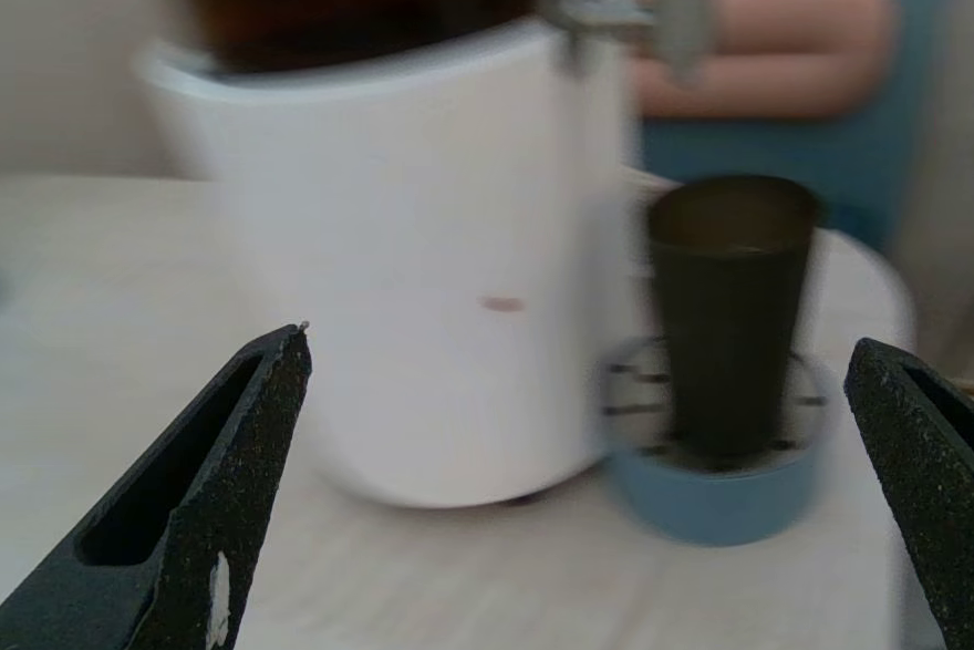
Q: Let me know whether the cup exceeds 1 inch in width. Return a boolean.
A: true
